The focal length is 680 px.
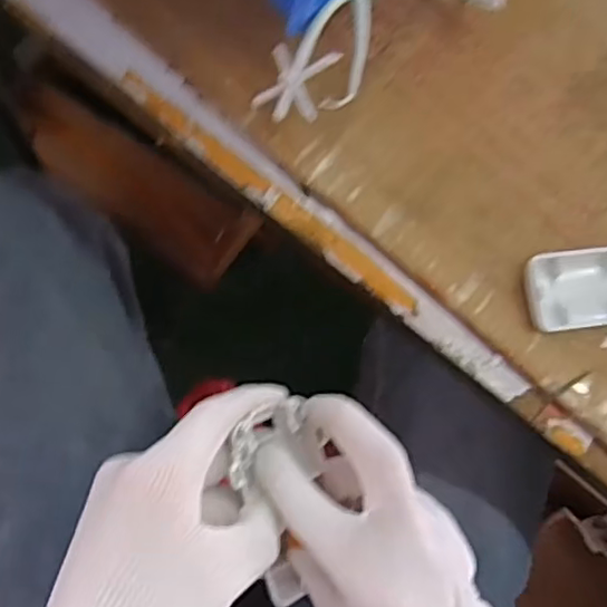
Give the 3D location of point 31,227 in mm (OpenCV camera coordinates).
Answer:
(-212, -60, 517)

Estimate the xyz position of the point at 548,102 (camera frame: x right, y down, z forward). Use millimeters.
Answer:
(152, -126, 426)

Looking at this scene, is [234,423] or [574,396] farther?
[574,396]

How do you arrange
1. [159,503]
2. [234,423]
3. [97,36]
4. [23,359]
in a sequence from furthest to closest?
[23,359], [97,36], [234,423], [159,503]

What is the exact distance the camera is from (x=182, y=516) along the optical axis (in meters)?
0.284

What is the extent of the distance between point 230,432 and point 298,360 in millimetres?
828

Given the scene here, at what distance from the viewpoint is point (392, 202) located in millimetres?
411

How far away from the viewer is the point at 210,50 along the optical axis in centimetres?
40.4

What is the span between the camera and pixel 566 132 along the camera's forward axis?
16.90 inches

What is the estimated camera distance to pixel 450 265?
410 millimetres

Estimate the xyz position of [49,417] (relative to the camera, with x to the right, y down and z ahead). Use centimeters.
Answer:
(-18.4, 8.2, 48.5)

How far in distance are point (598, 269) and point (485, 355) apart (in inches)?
3.47

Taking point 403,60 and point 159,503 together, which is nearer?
point 159,503

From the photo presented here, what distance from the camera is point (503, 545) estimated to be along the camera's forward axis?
50.3 cm

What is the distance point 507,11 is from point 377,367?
318 mm

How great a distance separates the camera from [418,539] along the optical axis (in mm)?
298

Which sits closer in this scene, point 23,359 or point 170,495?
point 170,495

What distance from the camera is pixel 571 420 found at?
0.411 meters

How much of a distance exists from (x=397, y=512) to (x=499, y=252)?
185mm

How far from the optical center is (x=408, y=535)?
298 millimetres

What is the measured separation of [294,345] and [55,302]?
66.0cm

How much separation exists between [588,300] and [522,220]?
0.062 m

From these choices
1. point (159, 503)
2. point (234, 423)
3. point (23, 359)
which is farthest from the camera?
point (23, 359)
